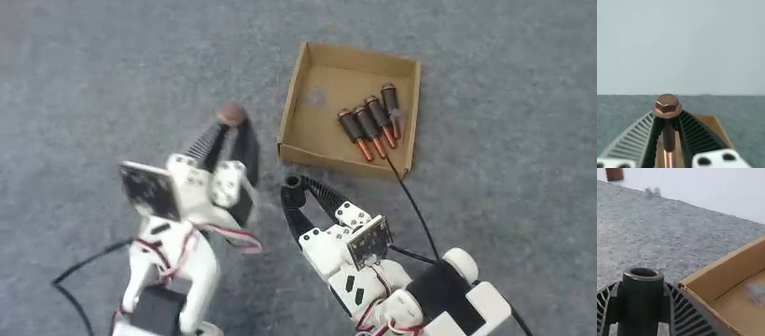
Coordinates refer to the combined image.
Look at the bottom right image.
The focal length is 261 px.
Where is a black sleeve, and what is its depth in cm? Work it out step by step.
Position in the image: (640, 310)
Edges: (618, 309), (661, 313)
Span in pixels = √((661 − 618)² + (313 − 309)²) = 43 px
True span ≈ 2.0 cm
Depth = focal length × true span ÷ span in pixels = 261 × 2.0 ÷ 43 = 12.1 cm
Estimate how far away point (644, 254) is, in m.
0.323
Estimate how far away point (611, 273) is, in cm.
28.4
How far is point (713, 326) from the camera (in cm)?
9.1
